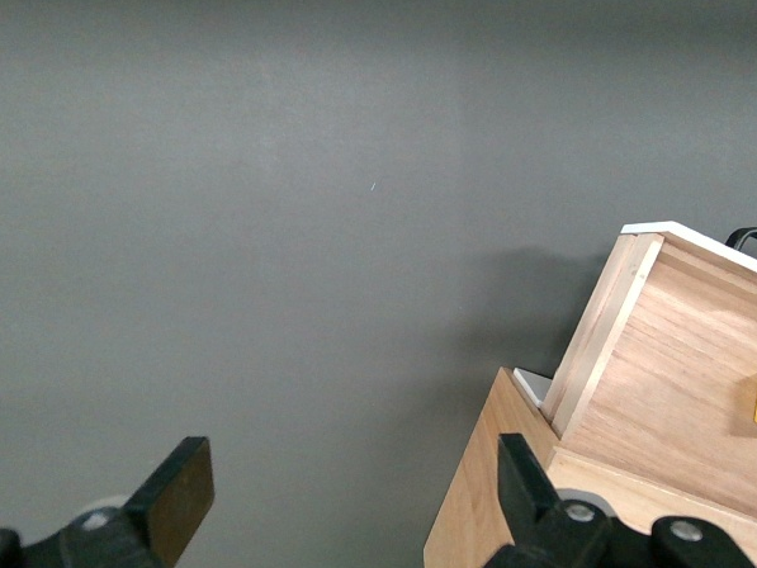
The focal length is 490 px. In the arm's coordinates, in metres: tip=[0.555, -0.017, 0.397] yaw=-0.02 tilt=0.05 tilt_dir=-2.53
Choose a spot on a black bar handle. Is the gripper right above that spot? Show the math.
Black bar handle: pixel (741, 235)
Spot straight below the gripper: (392, 295)
Error right in the picture ~ 0.297 m
Error up in the picture ~ 0.066 m
Picture right, in the arm's axes = (cos(yaw), sin(yaw)) = (cos(-0.02), sin(-0.02)) = (1.000, -0.020)
Picture up, in the arm's axes = (-sin(yaw), cos(yaw)) = (0.020, 1.000)
Move = error right * picture right + error up * picture up = 0.297 * (1.000, -0.020) + 0.066 * (0.020, 1.000) = (0.298, 0.060) m
Target = tip + move = (0.555, -0.017) + (0.298, 0.060) = (0.853, 0.043) m
Distance to move = sqrt(0.298**2 + 0.060**2) = 0.304 m
Lined up (within 0.02 m)? 0.304 >= 0.02, so no
